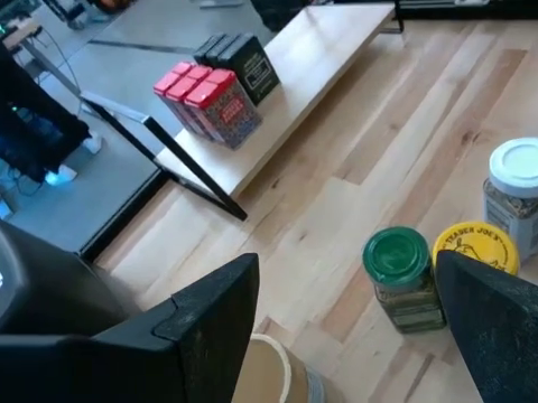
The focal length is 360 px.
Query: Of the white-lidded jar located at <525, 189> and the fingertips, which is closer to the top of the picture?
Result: the white-lidded jar located at <525, 189>
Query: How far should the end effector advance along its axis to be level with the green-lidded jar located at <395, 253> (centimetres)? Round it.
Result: 12
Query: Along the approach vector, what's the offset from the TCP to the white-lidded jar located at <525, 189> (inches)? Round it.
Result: 5
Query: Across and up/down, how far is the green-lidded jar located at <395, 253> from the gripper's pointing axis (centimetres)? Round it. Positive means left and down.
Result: [-5, 6]
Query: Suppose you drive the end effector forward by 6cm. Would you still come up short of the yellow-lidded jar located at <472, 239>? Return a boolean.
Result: true
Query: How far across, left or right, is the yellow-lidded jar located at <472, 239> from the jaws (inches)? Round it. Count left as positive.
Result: -4
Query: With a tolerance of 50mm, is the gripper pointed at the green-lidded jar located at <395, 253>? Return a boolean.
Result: false
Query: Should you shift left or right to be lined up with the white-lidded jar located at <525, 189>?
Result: right
